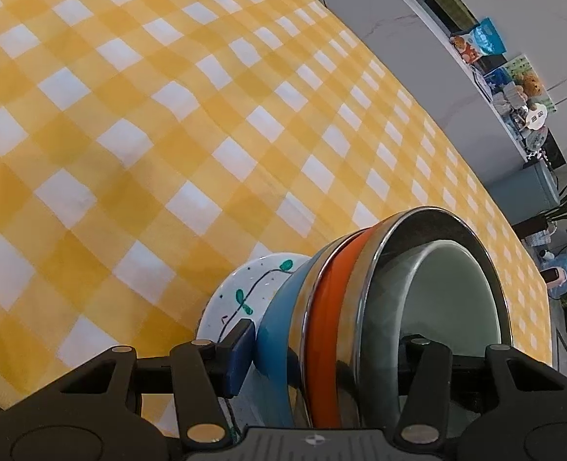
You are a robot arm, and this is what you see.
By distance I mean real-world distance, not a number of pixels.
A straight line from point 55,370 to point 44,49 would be 7.9 inches long.
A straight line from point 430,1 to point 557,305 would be 87.5 inches long.
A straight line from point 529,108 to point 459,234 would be 72.5 inches long.
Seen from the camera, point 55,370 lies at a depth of 5.5 inches.
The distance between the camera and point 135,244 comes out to 7.4 inches.
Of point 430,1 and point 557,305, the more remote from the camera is point 557,305.
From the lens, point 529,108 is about 57.3 inches away.
